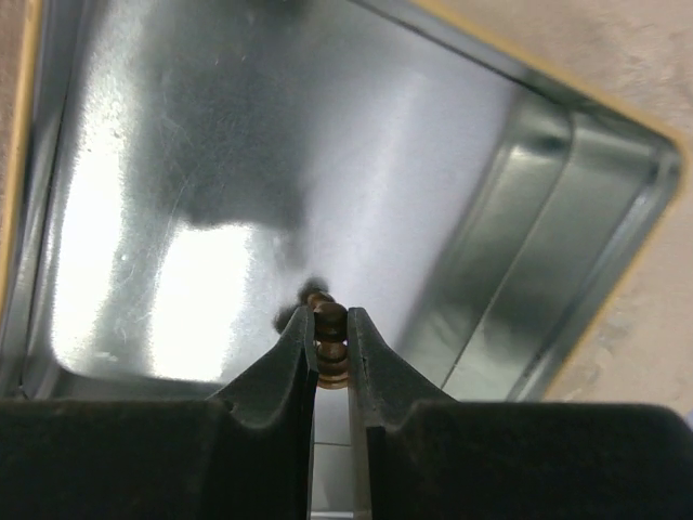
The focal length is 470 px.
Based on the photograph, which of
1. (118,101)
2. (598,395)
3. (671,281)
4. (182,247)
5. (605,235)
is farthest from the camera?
(598,395)

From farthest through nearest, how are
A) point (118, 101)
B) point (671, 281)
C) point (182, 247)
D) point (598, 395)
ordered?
point (598, 395) > point (671, 281) > point (182, 247) > point (118, 101)

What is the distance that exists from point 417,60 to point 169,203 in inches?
3.83

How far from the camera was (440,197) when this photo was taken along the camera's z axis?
7.41 inches

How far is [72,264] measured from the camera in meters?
0.157

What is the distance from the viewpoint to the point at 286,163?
165mm

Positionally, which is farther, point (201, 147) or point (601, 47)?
point (601, 47)

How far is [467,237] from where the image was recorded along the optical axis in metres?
0.200

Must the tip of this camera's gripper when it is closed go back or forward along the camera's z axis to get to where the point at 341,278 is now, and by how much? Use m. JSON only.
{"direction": "forward", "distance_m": 0.043}

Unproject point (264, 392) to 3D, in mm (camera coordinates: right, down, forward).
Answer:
(-14, 23, 80)

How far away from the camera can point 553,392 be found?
10.66 inches

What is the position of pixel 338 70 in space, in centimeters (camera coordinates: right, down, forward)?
(-0.3, -6.2, 15.6)

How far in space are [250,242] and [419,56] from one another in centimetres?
8.8

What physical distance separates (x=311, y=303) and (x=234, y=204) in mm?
50

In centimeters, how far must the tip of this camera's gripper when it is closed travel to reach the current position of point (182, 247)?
6.1

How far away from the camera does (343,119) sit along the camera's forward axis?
164mm

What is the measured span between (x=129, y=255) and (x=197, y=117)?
54 mm

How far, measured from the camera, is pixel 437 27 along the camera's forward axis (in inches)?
6.17

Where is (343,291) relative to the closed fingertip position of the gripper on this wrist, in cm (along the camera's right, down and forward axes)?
(0.3, -0.4, 4.6)

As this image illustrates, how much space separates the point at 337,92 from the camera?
15.9 centimetres

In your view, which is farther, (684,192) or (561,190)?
(684,192)

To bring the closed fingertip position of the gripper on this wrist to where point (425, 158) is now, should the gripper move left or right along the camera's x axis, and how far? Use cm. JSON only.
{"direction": "right", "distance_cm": 3.4}

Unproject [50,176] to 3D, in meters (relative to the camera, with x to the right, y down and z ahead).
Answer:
(-0.092, -0.026, 0.143)

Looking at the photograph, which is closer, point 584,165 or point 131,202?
point 131,202

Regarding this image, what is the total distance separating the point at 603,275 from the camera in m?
0.229

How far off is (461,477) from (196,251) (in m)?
0.153

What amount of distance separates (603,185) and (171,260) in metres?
0.182
